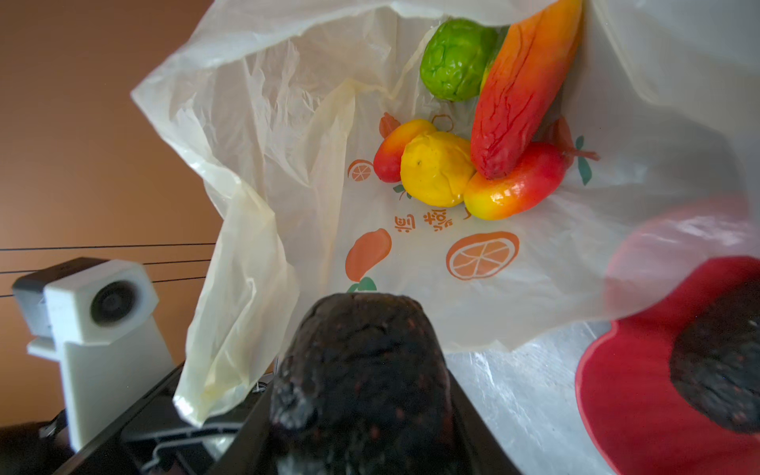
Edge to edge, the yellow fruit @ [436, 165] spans 2.6 inches.
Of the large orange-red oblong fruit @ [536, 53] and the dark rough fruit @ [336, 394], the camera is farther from the large orange-red oblong fruit.
